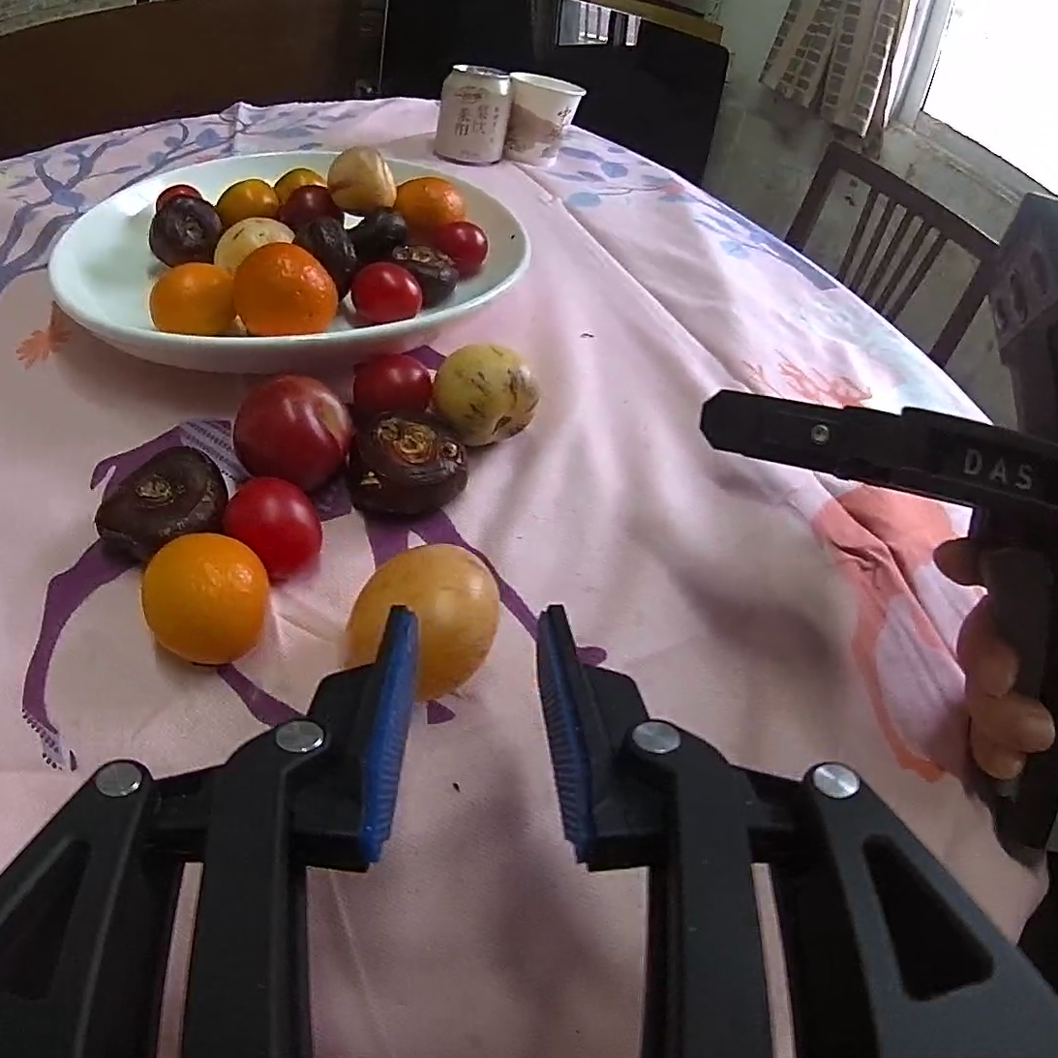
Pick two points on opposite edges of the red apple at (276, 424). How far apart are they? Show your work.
True size ≈ 3.9 cm
Endpoints: (237, 412), (349, 447)
Size in pixels = √((349 − 237)² + (447 − 412)²) = 117 px
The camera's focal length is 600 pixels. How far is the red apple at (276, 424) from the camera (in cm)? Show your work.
Distance = focal length × true size ÷ size in pixels = 600 × 3.9 ÷ 117 = 20.0 cm
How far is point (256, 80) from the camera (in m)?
0.930
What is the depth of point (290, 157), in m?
0.361
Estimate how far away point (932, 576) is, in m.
0.219
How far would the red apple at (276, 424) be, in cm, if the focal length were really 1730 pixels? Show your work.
Distance = focal length × true size ÷ size in pixels = 1730 × 3.9 ÷ 117 = 57.7 cm
